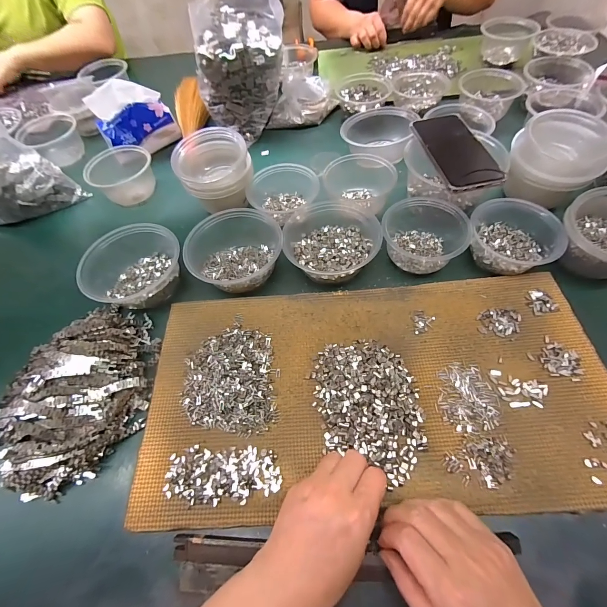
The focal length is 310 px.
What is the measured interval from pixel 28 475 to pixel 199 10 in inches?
26.41

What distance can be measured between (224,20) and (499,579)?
2.640 ft

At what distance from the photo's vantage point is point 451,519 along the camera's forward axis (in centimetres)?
24.4

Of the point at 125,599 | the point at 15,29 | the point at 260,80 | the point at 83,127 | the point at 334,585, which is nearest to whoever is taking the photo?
the point at 334,585

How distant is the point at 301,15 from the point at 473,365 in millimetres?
1327

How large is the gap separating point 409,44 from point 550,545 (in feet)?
3.295

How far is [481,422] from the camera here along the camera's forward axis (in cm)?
32.8

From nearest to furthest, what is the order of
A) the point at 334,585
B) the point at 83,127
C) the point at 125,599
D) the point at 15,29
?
the point at 334,585, the point at 125,599, the point at 83,127, the point at 15,29

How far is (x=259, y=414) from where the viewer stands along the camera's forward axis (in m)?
0.347

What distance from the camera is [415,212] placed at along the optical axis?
49.6 centimetres

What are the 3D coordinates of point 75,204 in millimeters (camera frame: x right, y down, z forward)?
(-431, -188, 581)

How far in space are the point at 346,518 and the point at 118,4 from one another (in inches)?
77.81

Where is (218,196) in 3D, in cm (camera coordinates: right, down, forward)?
(-13.5, -17.0, 49.0)

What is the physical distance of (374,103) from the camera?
60.8 centimetres

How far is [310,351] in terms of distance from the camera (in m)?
0.387

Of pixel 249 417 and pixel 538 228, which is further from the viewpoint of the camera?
pixel 538 228

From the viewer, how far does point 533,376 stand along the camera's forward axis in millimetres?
350

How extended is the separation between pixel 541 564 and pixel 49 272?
75.7 cm

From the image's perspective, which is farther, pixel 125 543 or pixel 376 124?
pixel 376 124

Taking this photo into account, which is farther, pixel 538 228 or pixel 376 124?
pixel 376 124

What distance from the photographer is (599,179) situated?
488 millimetres

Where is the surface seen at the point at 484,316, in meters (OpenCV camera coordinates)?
(0.233, 0.016, 0.394)

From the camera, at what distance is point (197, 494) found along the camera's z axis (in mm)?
310
